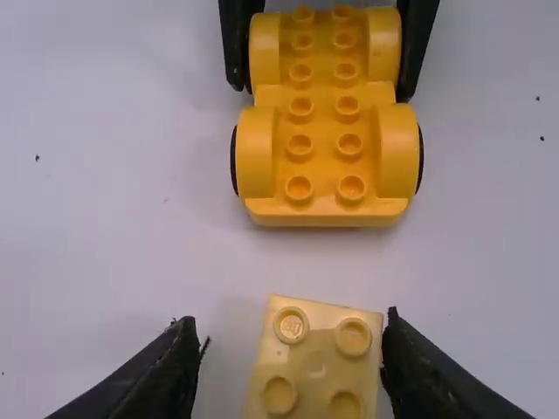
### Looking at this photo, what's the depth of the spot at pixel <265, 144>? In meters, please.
approx. 0.105 meters

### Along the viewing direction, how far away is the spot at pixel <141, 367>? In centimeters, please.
approx. 6.5 centimeters

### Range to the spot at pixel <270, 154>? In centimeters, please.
approx. 10.5 centimeters

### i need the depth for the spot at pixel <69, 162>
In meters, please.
approx. 0.145 meters

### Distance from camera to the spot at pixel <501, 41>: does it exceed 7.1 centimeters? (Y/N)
Y

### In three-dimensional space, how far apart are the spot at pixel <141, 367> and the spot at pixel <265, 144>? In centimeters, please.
approx. 6.8 centimeters

